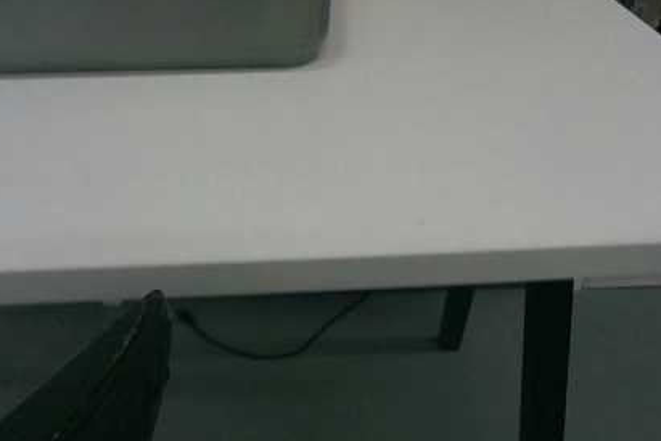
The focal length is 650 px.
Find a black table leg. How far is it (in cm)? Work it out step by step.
Location: (542, 406)
Opposite edges: (519, 406), (566, 408)
Apparent size = sqrt((566 - 519)**2 + (408 - 406)**2) = 47 px
Physical size ~ 4.1 cm
Distance from the camera = focal length * physical size / apparent size = 650 * 4.1 / 47 = 56.7 cm
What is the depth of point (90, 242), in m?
0.298
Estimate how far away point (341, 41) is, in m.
0.532
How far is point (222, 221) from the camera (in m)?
0.311
